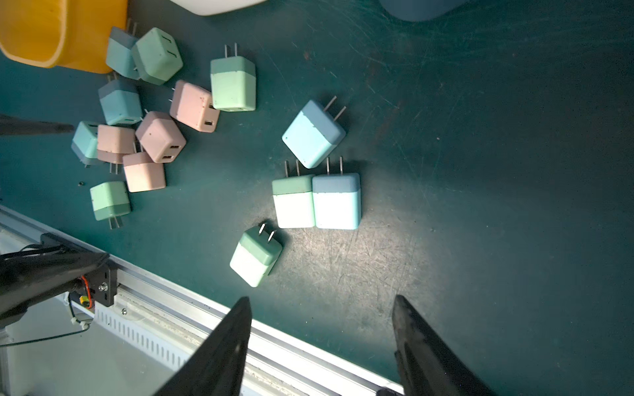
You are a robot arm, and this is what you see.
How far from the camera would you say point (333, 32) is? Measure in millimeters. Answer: Depth: 210 mm.
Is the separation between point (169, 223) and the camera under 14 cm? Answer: no
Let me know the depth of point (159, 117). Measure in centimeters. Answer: Somewhere near 27.0 cm.
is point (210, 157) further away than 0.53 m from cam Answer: no
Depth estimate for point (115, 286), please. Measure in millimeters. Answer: I'd estimate 361 mm.
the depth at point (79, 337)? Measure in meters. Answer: The depth is 0.415 m.
